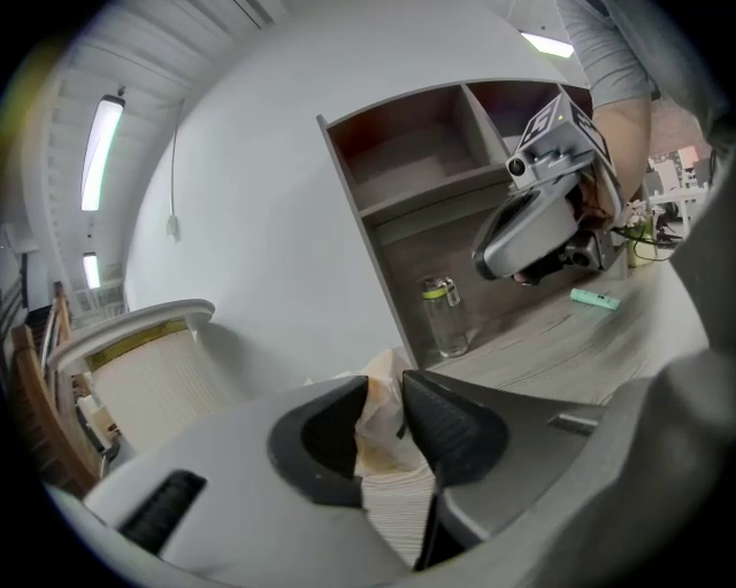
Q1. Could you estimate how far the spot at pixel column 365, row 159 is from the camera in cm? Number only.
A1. 38.2

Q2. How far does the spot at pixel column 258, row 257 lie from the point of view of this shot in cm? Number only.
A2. 51.1

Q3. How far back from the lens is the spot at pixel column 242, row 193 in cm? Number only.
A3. 47.3

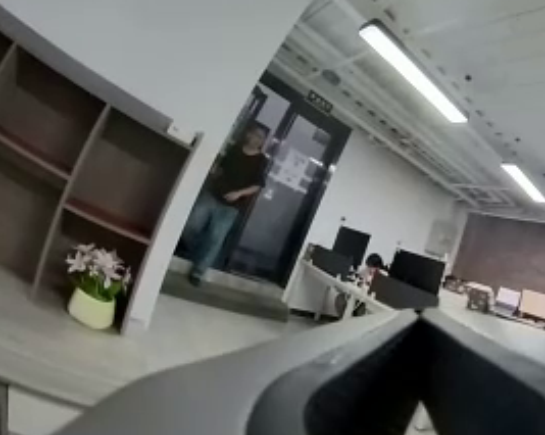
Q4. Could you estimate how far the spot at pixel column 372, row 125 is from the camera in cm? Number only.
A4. 374.7

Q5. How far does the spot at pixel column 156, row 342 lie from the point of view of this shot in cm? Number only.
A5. 237.0

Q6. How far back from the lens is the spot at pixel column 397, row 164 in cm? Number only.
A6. 421.7

